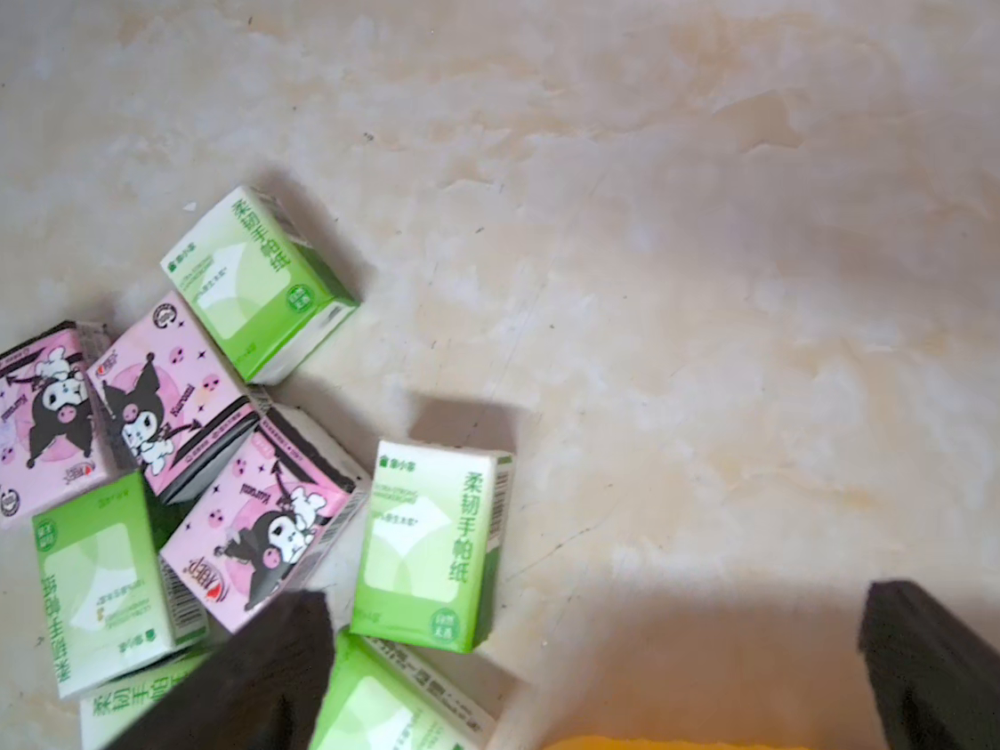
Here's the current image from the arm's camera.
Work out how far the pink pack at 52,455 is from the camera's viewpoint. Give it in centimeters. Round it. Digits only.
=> 27
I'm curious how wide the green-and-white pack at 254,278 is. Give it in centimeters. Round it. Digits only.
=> 8
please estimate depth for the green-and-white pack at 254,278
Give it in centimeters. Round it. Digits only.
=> 28
